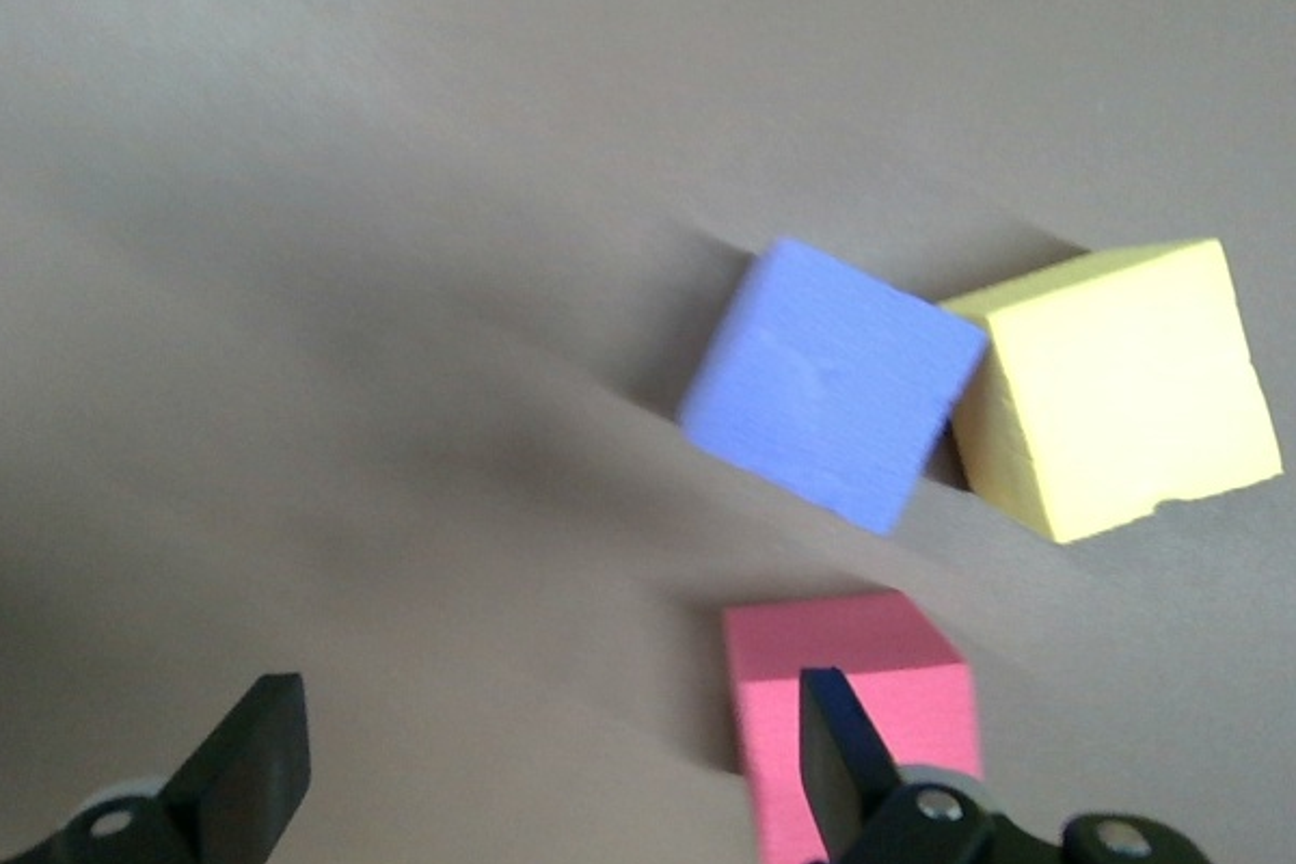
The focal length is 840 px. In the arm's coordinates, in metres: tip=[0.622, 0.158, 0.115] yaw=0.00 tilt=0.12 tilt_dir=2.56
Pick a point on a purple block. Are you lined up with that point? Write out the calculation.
Purple block: pixel (832, 376)
Spot straight below the gripper: (610, 537)
Offset right in the picture ≈ 0.064 m
Offset up in the picture ≈ 0.056 m
Picture right, in the arm's axes = (cos(yaw), sin(yaw)) = (cos(0.00), sin(0.00)) = (1.000, 0.000)
Picture up, in the arm's axes = (-sin(yaw), cos(yaw)) = (0.000, 1.000)
Move = offset right · picture right + offset up · picture up = 0.064 · (1.000, 0.000) + 0.056 · (0.000, 1.000) = (0.064, 0.056) m
Goal = tip + move = (0.622, 0.158) + (0.064, 0.056) = (0.686, 0.214) m
Length of the move = √(0.064² + 0.056²) = 0.085 m
Lined up (within 0.02 m)? 0.085 ≥ 0.02, so no
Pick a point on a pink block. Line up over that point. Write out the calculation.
Pink block: pixel (910, 677)
Spot straight below the gripper: (610, 537)
Offset right in the picture ≈ 0.086 m
Offset up in the picture ≈ -0.026 m
Picture right, in the arm's axes = (cos(yaw), sin(yaw)) = (cos(0.00), sin(0.00)) = (1.000, 0.000)
Picture up, in the arm's axes = (-sin(yaw), cos(yaw)) = (0.000, 1.000)
Move = offset right · picture right + offset up · picture up = 0.086 · (1.000, 0.000) + (-0.026) · (0.000, 1.000) = (0.086, -0.026) m
Goal = tip + move = (0.622, 0.158) + (0.086, -0.026) = (0.708, 0.132) m
Length of the move = √(0.086² + (-0.026)²) = 0.090 m
Lined up before the move (within 0.02 m)? 0.090 ≥ 0.02, so no
